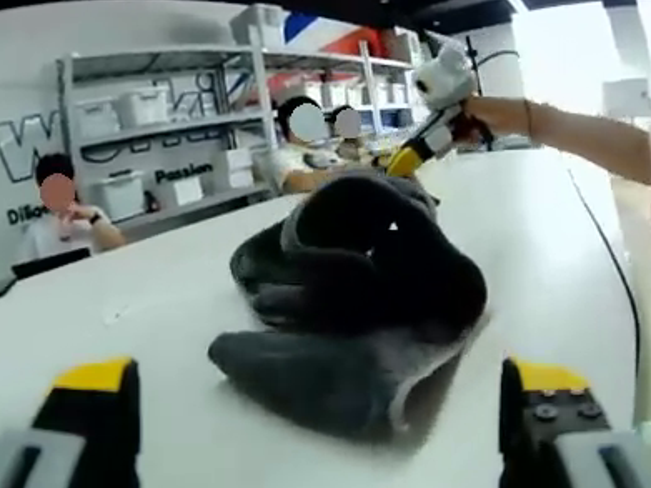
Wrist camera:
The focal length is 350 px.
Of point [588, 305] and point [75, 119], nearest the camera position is point [588, 305].
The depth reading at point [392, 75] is 4.90 metres.
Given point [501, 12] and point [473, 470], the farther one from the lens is point [501, 12].
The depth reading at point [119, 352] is 0.36 metres.
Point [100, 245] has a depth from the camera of 1.45 metres.
